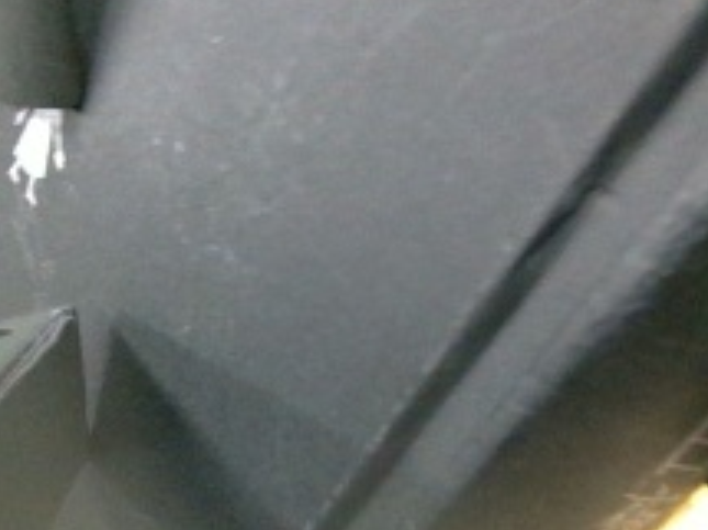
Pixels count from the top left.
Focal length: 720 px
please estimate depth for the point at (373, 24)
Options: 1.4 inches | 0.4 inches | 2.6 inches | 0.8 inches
2.6 inches
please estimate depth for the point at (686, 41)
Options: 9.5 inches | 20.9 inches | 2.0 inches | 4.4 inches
2.0 inches
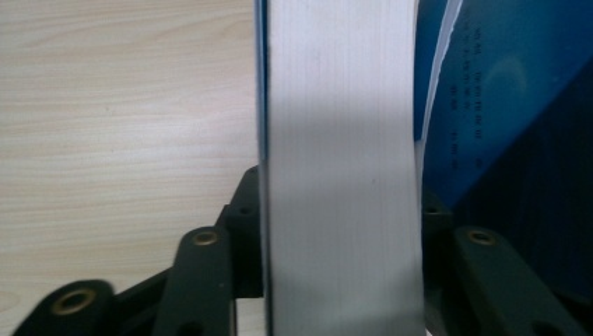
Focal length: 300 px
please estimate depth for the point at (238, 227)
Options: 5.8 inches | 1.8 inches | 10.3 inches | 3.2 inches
3.2 inches
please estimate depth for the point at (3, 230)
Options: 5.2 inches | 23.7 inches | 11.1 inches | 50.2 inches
11.1 inches
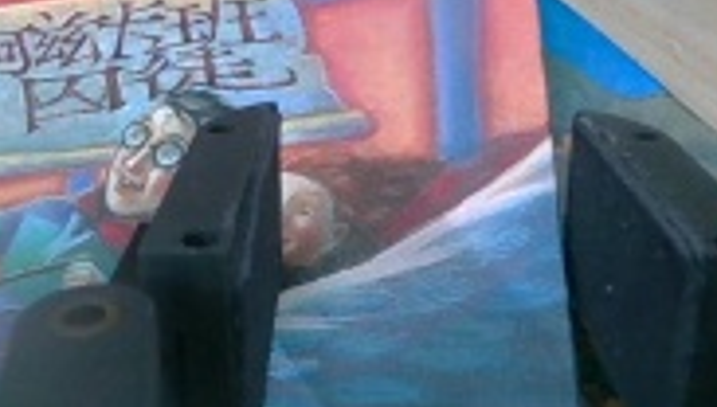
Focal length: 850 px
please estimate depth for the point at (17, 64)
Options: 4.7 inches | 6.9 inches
4.7 inches
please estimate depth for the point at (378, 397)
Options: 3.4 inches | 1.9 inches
3.4 inches
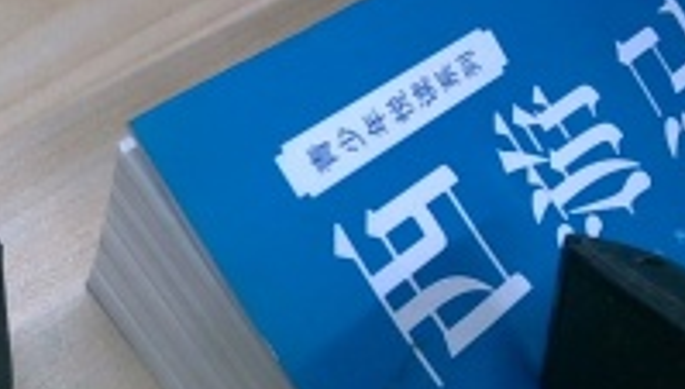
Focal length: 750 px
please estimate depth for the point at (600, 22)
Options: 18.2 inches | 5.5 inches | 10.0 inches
5.5 inches
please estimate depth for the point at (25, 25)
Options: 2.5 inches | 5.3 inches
5.3 inches
